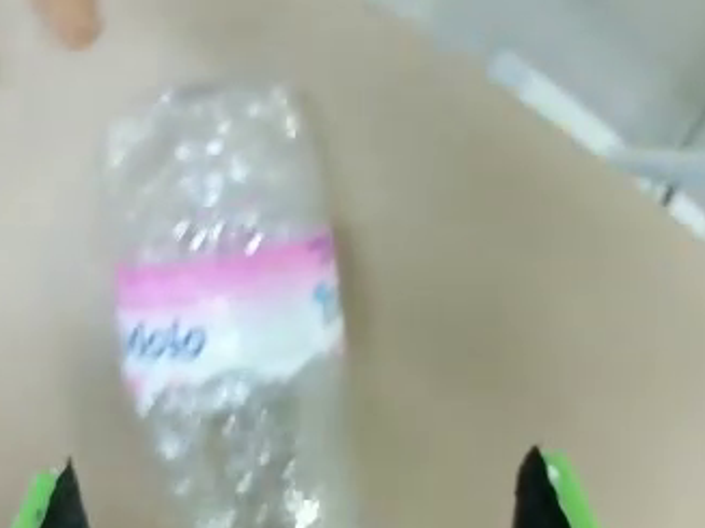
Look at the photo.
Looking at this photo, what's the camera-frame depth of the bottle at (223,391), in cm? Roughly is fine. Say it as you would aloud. Eighteen centimetres.
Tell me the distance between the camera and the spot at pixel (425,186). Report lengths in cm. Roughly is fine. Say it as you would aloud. Twenty-three centimetres.
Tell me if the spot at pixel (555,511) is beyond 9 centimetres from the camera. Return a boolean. True
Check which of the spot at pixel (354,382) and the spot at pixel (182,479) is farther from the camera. The spot at pixel (354,382).
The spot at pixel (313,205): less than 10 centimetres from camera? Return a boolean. False
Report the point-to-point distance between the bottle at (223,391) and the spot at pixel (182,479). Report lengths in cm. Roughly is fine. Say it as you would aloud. Three centimetres.
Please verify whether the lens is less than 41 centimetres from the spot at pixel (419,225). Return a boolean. True
